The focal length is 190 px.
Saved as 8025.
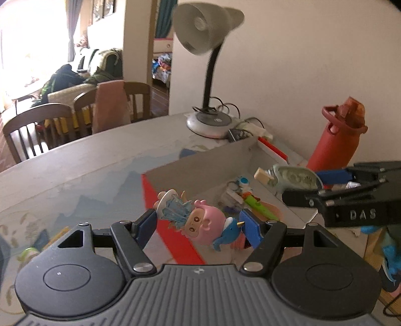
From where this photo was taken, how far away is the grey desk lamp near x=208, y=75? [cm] 55.8
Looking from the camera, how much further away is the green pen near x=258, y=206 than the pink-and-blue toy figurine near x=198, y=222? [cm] 20.7
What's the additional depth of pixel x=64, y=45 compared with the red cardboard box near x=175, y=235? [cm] 246.6
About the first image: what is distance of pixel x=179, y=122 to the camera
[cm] 64.2
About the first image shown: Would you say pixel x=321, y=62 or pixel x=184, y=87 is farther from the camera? pixel x=184, y=87
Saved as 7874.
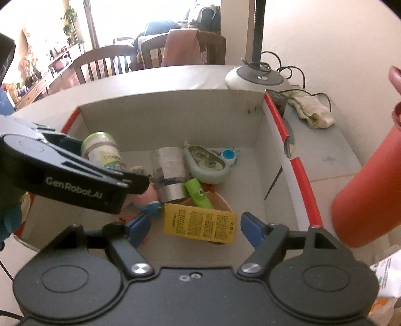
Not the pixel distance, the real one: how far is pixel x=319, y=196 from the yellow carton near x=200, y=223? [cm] 19.6
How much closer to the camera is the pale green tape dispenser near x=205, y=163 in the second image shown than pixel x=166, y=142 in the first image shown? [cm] 30.1
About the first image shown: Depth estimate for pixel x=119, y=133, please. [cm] 55.3
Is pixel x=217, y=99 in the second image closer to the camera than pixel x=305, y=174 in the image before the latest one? No.
